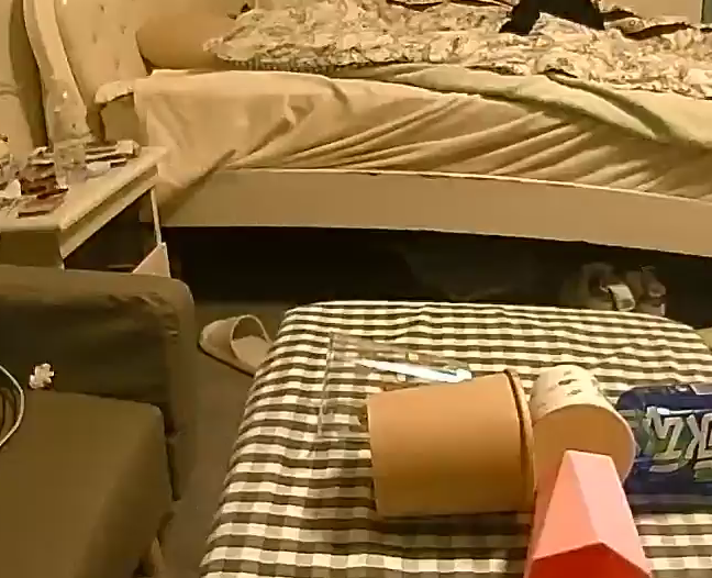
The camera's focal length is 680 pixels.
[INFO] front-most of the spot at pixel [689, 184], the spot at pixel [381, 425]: spot at pixel [381, 425]
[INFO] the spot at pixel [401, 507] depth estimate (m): 0.4
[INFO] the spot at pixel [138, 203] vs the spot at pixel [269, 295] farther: spot at pixel [269, 295]
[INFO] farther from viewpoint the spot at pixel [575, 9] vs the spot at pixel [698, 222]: spot at pixel [575, 9]
